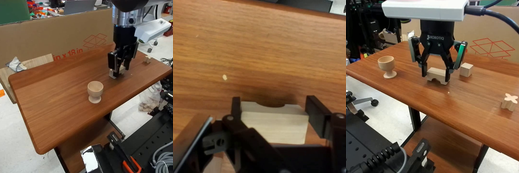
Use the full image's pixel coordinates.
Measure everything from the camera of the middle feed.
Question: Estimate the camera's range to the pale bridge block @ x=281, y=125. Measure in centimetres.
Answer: 15.2 centimetres

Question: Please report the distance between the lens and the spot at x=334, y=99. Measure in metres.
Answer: 0.185 metres

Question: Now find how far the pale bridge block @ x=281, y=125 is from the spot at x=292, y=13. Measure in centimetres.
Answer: 10.0 centimetres

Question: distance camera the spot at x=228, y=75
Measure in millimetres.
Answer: 171 millimetres

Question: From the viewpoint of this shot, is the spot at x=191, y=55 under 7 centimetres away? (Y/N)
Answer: N

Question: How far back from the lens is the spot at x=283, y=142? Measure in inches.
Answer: 6.0 inches

